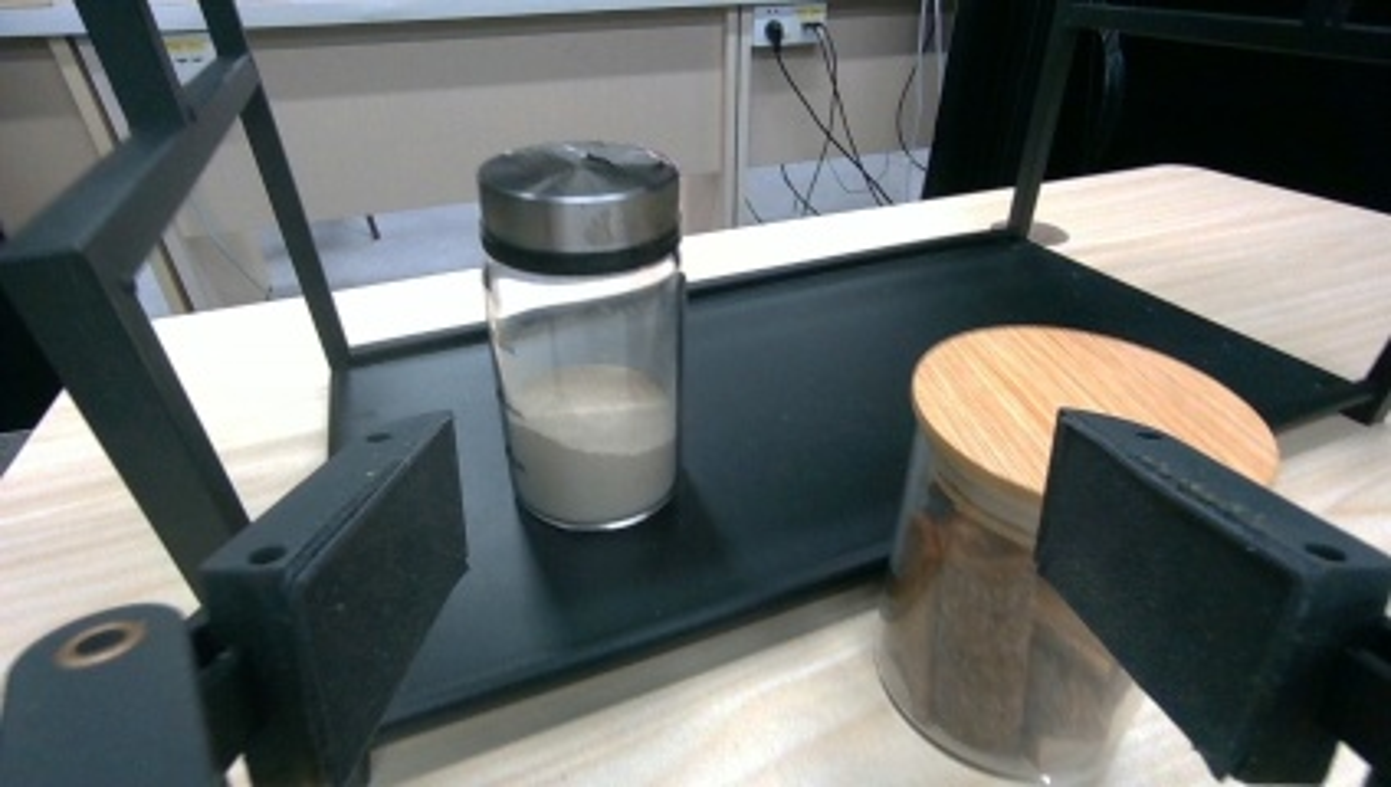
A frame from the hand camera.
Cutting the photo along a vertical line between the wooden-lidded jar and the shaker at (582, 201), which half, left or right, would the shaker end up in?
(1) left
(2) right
1
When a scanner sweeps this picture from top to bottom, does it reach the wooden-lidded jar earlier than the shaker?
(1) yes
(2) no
2
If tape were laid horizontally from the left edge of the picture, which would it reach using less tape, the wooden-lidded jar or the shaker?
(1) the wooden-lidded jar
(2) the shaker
2
